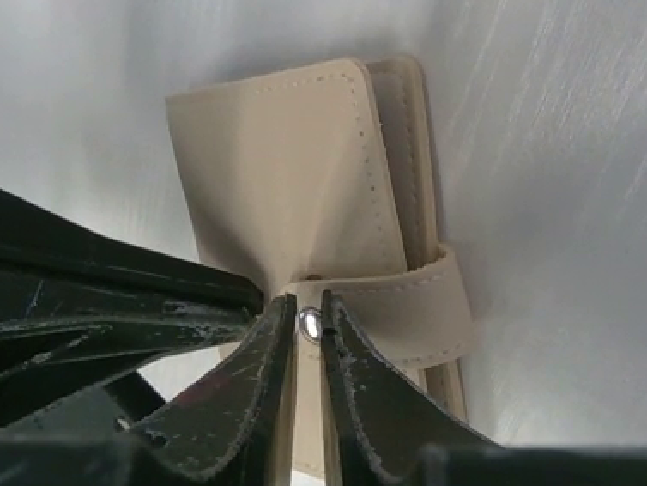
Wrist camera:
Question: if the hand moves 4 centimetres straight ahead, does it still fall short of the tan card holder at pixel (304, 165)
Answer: No.

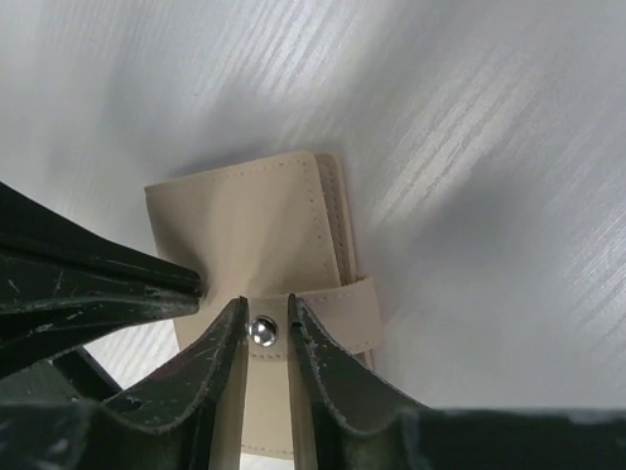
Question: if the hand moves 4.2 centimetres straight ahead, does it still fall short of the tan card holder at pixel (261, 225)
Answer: No.

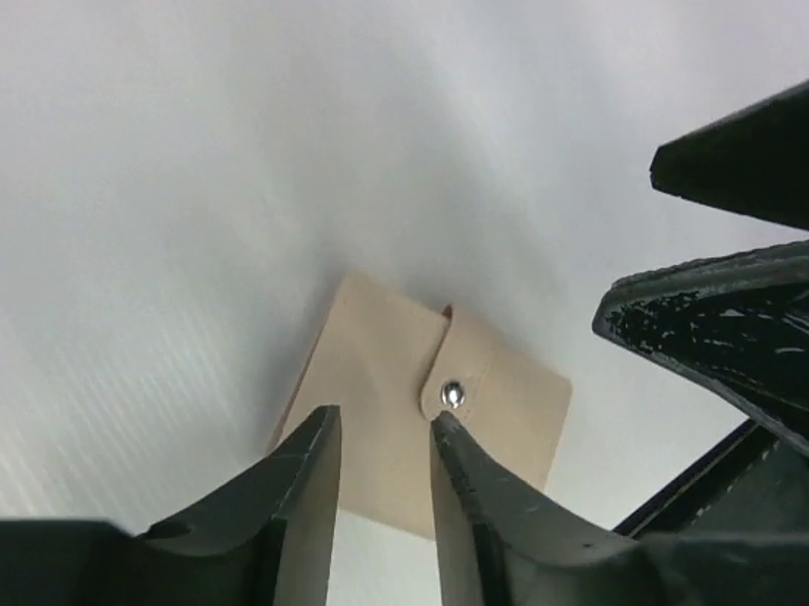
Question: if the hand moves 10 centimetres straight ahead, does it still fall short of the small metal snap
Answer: No.

